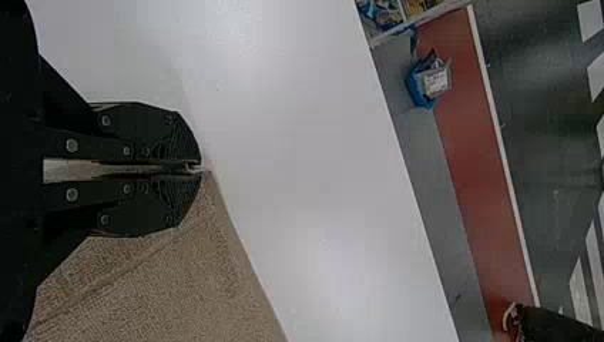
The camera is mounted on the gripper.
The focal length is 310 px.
* **closer to camera (the spot at pixel (x=530, y=220) vs the spot at pixel (x=472, y=116)):** The spot at pixel (x=472, y=116)
* **the spot at pixel (x=589, y=138)/the spot at pixel (x=215, y=160) closer to camera:** The spot at pixel (x=215, y=160)
* **the spot at pixel (x=584, y=71) z distance from camera:** 4.4 m
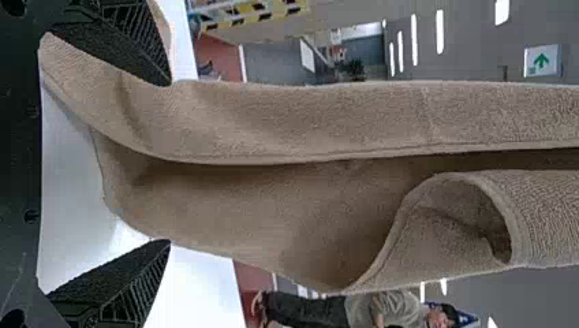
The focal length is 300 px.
* **closer to camera (the spot at pixel (x=266, y=298) vs the spot at pixel (x=454, y=30)):** The spot at pixel (x=266, y=298)
* **the spot at pixel (x=212, y=38)/the spot at pixel (x=49, y=69) closer to camera:** The spot at pixel (x=49, y=69)
* **the spot at pixel (x=73, y=77) z distance from camera:** 0.2 m
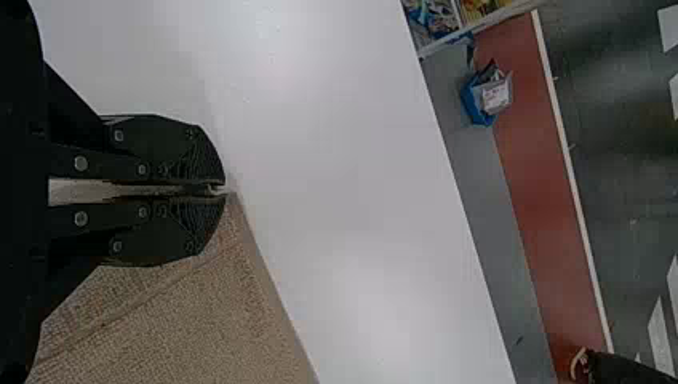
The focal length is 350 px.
* **closer to camera (the spot at pixel (x=242, y=135) vs the spot at pixel (x=578, y=364)):** The spot at pixel (x=242, y=135)
* **the spot at pixel (x=632, y=29)/the spot at pixel (x=606, y=250) closer to camera:** The spot at pixel (x=606, y=250)
* **the spot at pixel (x=448, y=90) z distance from camera:** 1.7 m
